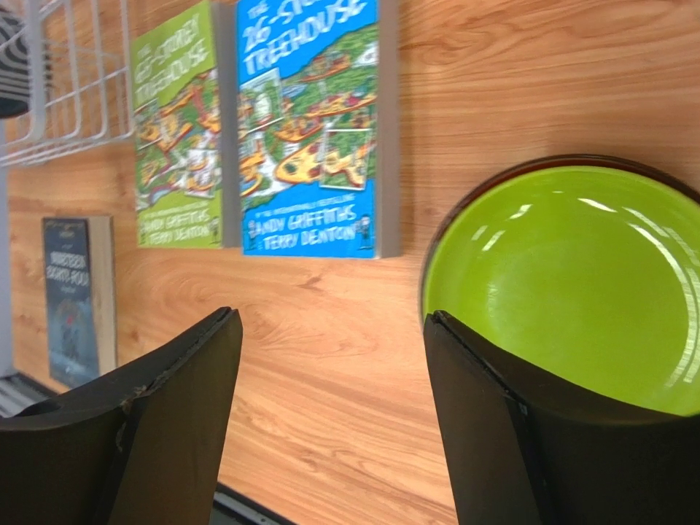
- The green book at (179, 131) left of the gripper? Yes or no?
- Yes.
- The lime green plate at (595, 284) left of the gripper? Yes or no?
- No.
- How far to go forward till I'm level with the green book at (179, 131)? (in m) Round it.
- Estimated 0.26 meters.
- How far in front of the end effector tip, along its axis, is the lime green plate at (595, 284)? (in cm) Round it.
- 6 centimeters.
